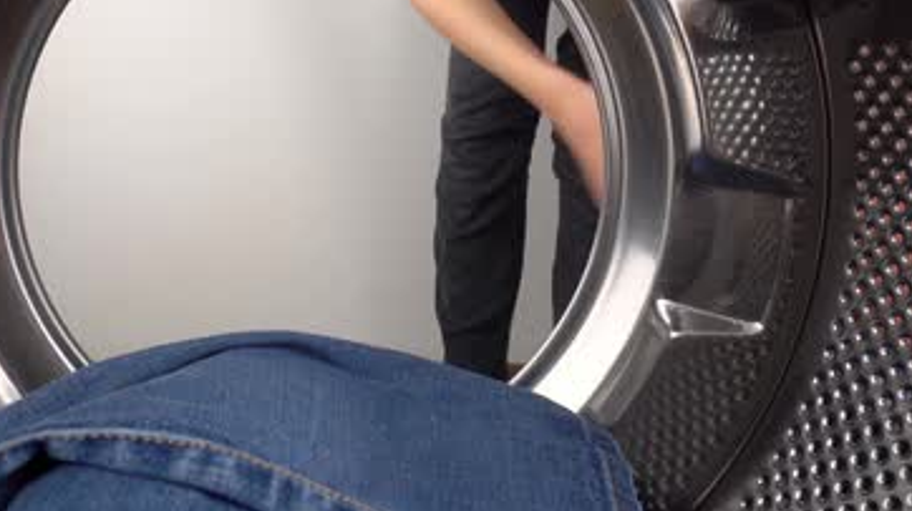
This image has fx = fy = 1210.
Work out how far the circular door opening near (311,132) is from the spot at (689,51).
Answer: Estimated: 12.5 inches.
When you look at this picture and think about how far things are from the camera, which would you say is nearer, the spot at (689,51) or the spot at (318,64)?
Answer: Going with the spot at (689,51).
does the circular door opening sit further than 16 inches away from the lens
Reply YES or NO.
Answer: YES
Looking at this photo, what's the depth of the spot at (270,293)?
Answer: 26.7 inches, roughly.
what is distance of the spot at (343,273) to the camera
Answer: The depth is 27.1 inches.
